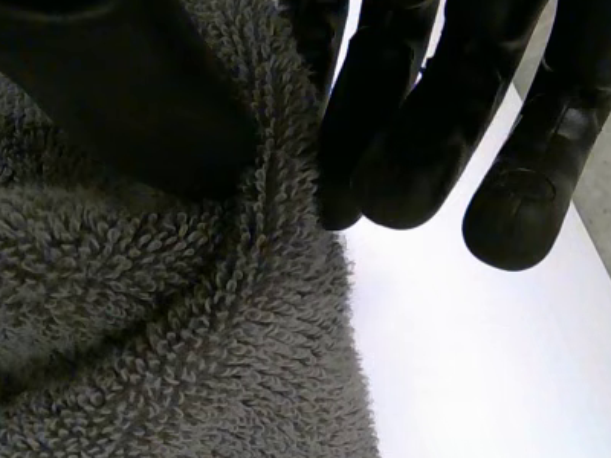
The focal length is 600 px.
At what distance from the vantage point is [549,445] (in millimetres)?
453

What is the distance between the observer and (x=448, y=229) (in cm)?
48.5

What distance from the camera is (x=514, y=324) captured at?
486 millimetres

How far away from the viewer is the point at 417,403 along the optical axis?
398 millimetres

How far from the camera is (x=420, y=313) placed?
0.43 metres

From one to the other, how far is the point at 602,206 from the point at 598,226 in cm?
2.1

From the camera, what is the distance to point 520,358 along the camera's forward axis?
0.47m

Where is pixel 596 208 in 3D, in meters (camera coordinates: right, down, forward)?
(0.303, -0.021, 0.622)

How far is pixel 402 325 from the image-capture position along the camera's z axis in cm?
42.1

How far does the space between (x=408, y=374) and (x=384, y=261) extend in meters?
0.08

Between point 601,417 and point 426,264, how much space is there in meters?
0.22

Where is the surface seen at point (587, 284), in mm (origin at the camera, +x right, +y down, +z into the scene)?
(274, 54, 575)

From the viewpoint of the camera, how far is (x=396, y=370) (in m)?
0.40

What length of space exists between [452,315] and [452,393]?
0.06 meters

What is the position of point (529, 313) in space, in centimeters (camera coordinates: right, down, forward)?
(19.0, 7.2, 50.3)

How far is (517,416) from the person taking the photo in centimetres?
44.5
